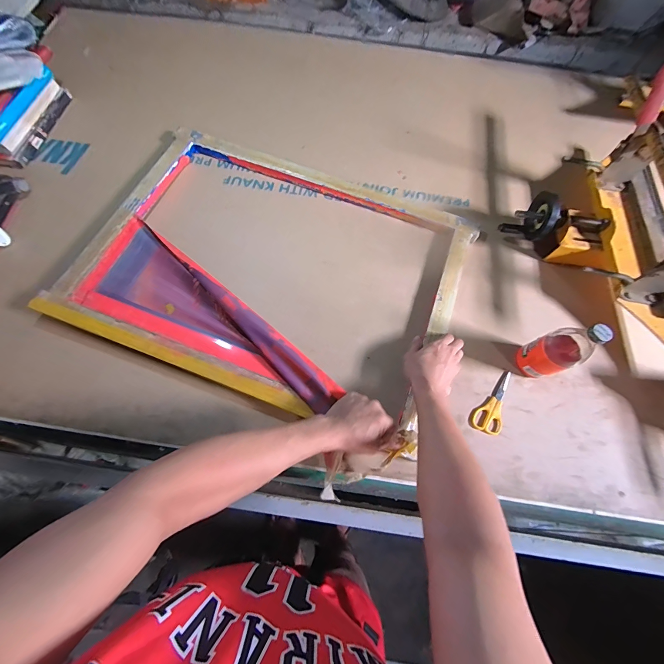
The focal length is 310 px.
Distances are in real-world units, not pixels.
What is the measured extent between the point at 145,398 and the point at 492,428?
24.94 inches

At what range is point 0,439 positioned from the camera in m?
0.606

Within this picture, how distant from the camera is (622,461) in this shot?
539 mm

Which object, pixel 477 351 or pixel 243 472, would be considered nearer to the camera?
pixel 243 472

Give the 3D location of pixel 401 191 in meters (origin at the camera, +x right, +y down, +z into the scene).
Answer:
(0.172, -0.346, 0.751)

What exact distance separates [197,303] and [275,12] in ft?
5.327

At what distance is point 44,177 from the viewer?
75.1 centimetres

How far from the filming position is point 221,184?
73.7 cm

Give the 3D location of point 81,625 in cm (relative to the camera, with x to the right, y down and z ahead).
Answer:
(-17.8, 20.8, 21.7)

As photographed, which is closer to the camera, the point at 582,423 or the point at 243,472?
the point at 243,472

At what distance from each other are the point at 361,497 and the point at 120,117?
123.7cm

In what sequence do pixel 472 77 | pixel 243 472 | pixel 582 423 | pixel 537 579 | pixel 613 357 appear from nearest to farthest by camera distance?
pixel 243 472 < pixel 582 423 < pixel 613 357 < pixel 472 77 < pixel 537 579

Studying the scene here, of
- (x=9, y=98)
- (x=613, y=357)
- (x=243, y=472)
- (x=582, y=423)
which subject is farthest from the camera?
(x=9, y=98)

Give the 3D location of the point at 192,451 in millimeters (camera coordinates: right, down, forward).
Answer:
(-166, 141, 363)

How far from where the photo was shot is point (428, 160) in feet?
2.564

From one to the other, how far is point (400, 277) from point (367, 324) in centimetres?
13.2

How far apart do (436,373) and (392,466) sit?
0.176 metres

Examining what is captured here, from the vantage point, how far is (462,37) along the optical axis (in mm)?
1417

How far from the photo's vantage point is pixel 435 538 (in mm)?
315

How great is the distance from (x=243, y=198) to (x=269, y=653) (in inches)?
30.73

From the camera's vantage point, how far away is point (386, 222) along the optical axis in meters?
0.720

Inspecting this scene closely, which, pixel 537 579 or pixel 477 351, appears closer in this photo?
pixel 477 351

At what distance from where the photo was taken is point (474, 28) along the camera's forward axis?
141.9cm
